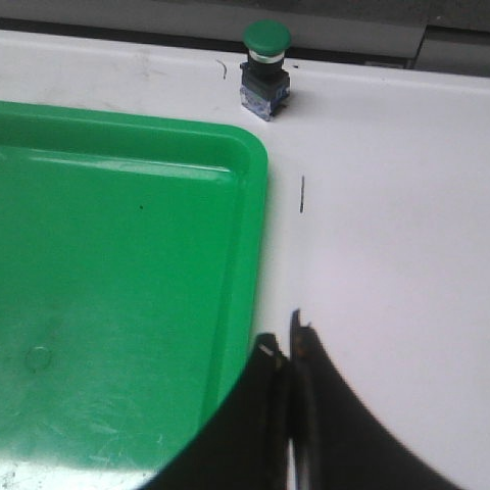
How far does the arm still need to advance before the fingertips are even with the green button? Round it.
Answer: 33 centimeters
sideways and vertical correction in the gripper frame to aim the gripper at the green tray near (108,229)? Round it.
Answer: left: 13 centimeters and down: 6 centimeters
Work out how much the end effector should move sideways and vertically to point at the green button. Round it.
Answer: left: 1 centimeter / up: 8 centimeters
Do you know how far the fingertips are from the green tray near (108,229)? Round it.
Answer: 29 centimeters
